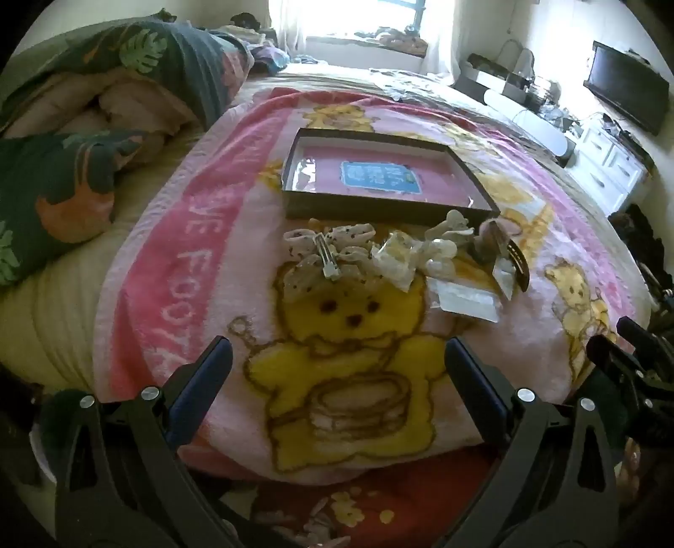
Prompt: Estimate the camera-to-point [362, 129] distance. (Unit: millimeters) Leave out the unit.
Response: 531

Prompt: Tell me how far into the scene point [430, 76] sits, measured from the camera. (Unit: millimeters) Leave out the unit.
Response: 2058

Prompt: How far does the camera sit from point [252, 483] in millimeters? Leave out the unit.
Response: 171

